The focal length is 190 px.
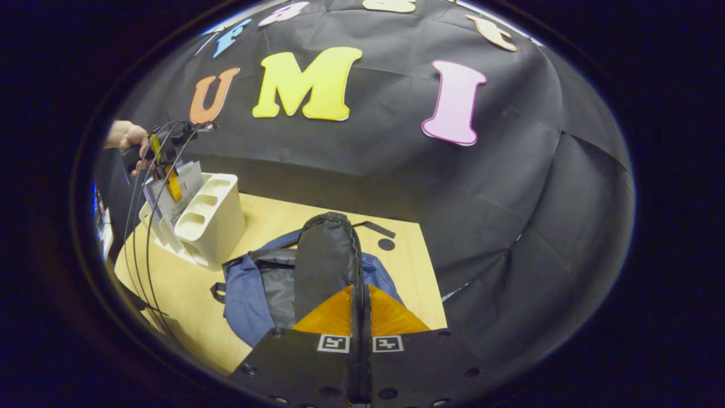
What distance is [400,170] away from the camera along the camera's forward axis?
56.0 centimetres

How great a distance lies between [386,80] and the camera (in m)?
0.387

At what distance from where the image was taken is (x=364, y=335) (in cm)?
7.7

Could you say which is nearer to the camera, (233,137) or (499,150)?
(499,150)

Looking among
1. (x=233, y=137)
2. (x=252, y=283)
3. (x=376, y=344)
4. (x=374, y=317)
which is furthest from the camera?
(x=233, y=137)

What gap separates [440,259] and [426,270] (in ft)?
0.890

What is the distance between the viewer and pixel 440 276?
780 millimetres

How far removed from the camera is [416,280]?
1.615ft

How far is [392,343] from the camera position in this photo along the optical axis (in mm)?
64

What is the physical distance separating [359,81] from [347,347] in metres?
0.620

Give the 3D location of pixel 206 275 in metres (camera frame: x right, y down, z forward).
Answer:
(-0.430, 0.171, 0.365)

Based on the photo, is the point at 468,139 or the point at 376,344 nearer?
the point at 376,344

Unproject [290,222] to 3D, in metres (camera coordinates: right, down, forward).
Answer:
(-0.241, 0.006, 0.619)

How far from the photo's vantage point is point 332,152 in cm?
55.1

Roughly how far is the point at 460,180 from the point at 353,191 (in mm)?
367

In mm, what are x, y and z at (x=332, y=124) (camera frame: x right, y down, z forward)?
(-84, -331, 495)

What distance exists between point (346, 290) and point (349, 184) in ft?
1.740

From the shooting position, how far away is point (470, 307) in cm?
63.1

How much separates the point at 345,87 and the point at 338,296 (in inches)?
22.96

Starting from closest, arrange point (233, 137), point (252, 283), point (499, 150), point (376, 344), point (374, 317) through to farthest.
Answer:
point (376, 344) < point (374, 317) < point (252, 283) < point (499, 150) < point (233, 137)

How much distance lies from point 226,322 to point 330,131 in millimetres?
661

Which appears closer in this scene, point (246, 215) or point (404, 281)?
point (404, 281)

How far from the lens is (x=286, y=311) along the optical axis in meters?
0.335
